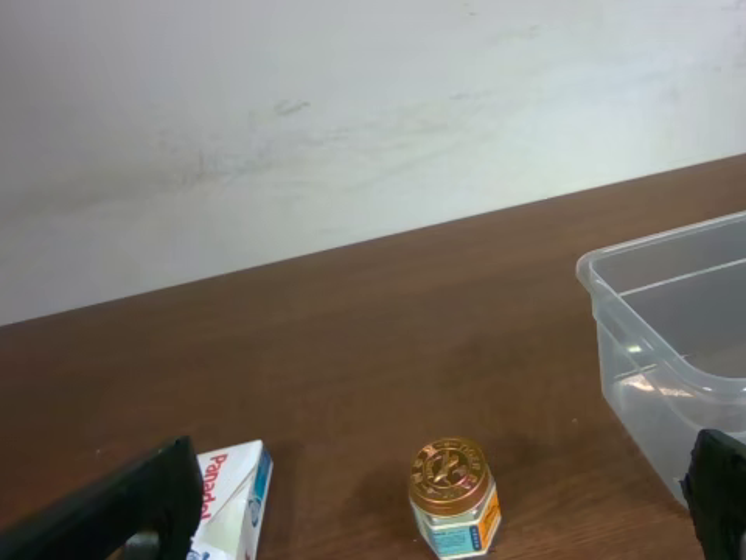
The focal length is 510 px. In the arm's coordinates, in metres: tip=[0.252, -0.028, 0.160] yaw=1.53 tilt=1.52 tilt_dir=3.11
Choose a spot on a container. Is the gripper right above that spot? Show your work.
Container: pixel (453, 484)
Going straight down, the gripper lands: below the image
Offset right in the image: about -0.018 m
Offset up in the image: about 0.093 m
Image right, in the arm's axes = (cos(yaw), sin(yaw)) = (cos(1.53), sin(1.53)) = (0.041, 0.999)
Image up, in the arm's axes = (-sin(yaw), cos(yaw)) = (-0.999, 0.041)
Move = offset right * image right + offset up * image up = -0.018 * (0.041, 0.999) + 0.093 * (-0.999, 0.041) = (-0.094, -0.014) m
New position = tip + move = (0.252, -0.028) + (-0.094, -0.014) = (0.158, -0.042) m
Distance to move = sqrt((-0.094)^2 + (-0.014)^2) = 0.095 m
Lined up (within 0.02 m)? 0.095 >= 0.02, so no
